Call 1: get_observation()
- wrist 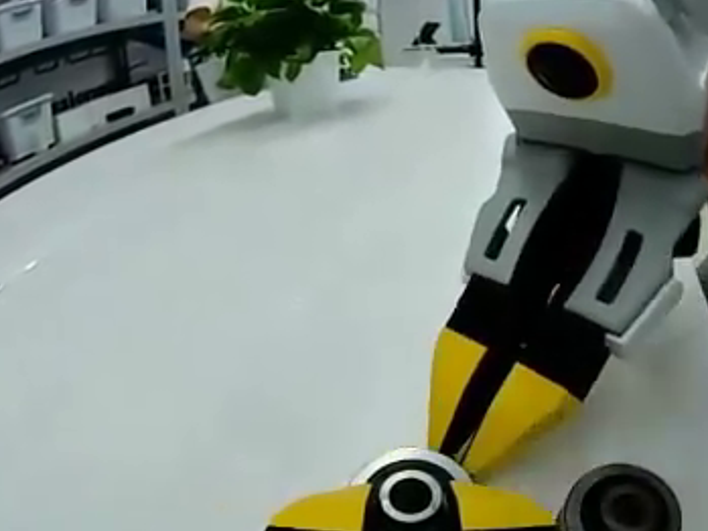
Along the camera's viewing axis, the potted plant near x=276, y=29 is 0.69 m out.
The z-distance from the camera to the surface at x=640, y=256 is 0.11 m.
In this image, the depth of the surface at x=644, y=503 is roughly 0.10 m.
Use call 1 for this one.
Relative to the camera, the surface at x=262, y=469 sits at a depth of 0.15 m.
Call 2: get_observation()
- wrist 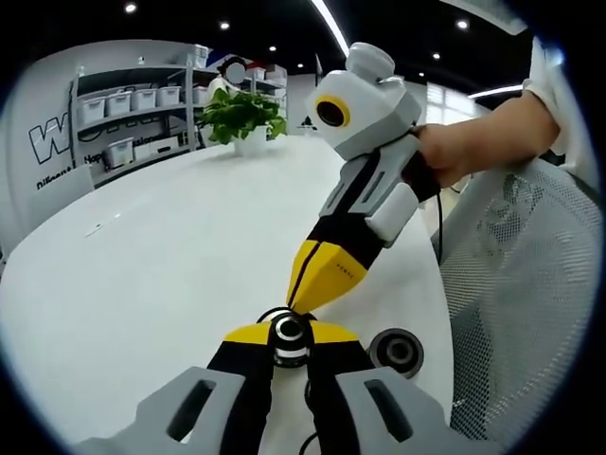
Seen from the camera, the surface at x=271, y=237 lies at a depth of 0.25 m.
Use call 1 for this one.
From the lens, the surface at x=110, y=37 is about 1.91 m away.
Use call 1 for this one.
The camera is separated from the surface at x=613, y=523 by 0.09 m.
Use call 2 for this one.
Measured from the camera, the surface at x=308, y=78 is 4.52 m away.
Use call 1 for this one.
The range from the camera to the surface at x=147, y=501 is 0.14 m.
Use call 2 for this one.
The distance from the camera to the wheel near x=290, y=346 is 0.11 m.
